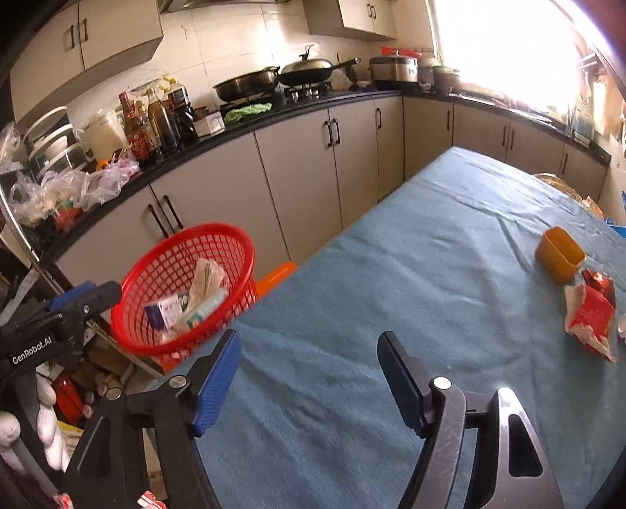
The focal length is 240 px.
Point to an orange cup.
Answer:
(560, 255)

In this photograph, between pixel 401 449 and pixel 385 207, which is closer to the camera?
pixel 401 449

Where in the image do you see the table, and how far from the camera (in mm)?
(391, 274), 207 mm

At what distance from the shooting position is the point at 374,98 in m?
1.024

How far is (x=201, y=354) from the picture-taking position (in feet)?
0.574

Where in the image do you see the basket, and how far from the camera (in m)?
(137,282), 0.282 m

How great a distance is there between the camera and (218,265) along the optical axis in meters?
0.345

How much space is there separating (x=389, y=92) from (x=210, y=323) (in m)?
1.522

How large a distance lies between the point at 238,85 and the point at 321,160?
50.9cm

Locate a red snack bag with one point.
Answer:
[599, 282]

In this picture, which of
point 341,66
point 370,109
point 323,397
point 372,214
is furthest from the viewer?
point 370,109

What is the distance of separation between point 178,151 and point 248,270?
593 mm

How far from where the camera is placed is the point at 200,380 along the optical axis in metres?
0.076

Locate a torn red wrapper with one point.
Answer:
[587,317]

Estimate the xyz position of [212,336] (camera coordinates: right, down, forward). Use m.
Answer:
(-0.083, 0.057, 0.191)

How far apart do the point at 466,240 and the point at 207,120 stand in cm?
77.6

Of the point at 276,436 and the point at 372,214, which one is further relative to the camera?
the point at 372,214

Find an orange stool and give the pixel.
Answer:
(276, 276)

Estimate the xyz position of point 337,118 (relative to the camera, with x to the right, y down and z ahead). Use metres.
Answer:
(0.132, -0.697, 0.936)

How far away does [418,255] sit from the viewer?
0.219 meters

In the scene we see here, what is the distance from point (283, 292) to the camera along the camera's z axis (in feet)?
0.694

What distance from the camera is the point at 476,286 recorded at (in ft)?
0.594

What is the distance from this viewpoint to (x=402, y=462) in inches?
4.00
